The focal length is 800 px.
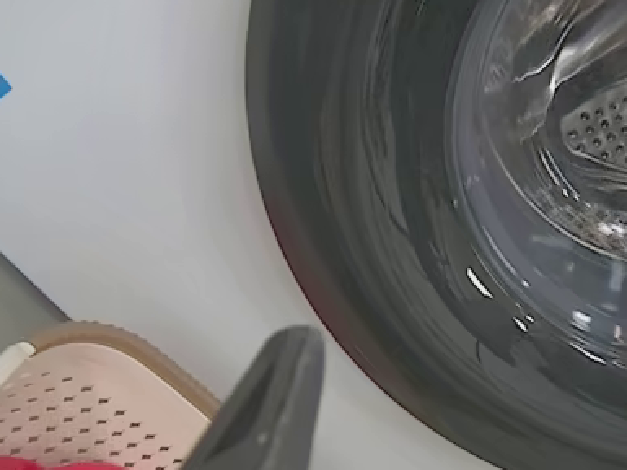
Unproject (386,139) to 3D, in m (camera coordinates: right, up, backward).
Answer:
(0.039, 0.053, -0.433)

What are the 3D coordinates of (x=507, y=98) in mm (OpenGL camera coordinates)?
(106, 78, -434)

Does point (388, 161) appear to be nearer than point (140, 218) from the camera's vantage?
Yes

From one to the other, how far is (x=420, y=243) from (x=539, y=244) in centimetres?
7.5

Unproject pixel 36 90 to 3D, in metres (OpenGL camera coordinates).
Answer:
(-0.164, 0.088, -0.522)

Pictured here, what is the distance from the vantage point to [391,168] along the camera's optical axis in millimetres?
440

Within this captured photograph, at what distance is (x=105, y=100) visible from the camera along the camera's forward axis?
50.7cm

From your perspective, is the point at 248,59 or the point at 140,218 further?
the point at 140,218

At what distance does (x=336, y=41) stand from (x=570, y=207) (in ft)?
0.58

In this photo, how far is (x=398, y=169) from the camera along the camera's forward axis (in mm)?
442

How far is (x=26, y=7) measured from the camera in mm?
488

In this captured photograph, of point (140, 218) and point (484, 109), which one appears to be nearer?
point (484, 109)

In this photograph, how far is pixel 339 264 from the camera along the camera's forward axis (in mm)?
477

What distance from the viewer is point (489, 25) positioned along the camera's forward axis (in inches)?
15.93

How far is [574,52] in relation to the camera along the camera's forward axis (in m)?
0.42

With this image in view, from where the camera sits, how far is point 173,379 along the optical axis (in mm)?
481

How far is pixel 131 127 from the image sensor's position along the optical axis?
1.675 feet

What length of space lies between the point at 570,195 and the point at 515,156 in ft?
0.15

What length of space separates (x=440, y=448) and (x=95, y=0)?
372 millimetres

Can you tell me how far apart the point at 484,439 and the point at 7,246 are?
0.35m

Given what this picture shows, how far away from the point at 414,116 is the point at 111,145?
20.1 centimetres
